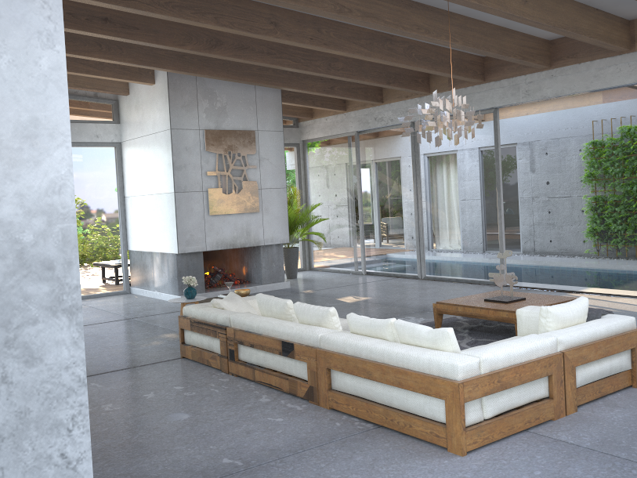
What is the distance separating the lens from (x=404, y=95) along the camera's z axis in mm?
11857

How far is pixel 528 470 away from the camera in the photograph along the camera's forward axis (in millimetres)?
3684

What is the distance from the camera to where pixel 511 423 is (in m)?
4.18

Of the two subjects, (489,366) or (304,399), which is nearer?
(489,366)

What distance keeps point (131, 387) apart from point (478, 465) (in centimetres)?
324

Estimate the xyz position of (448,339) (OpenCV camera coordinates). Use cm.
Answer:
(80, 62, 425)

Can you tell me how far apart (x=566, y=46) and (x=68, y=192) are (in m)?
8.81

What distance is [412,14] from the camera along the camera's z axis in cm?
792

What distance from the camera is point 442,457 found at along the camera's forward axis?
3.95 metres

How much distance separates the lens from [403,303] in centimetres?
952

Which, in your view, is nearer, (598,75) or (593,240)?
(598,75)

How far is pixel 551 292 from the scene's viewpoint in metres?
9.72

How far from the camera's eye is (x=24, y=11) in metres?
1.71

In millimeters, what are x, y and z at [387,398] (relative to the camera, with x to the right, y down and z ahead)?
(441, 1018, 4458)

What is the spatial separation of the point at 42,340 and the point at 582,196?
541 inches

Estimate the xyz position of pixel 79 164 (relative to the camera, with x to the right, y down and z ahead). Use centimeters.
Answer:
(-408, -127, 1198)

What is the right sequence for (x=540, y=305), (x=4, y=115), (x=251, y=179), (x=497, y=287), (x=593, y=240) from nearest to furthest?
(x=4, y=115), (x=540, y=305), (x=497, y=287), (x=251, y=179), (x=593, y=240)

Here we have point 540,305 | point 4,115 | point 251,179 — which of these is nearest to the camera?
point 4,115

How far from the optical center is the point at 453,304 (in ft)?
23.3

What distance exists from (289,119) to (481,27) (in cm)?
637

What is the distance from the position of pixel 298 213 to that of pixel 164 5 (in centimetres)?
608

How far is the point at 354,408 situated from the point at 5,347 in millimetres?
3294

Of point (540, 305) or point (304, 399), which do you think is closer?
point (304, 399)
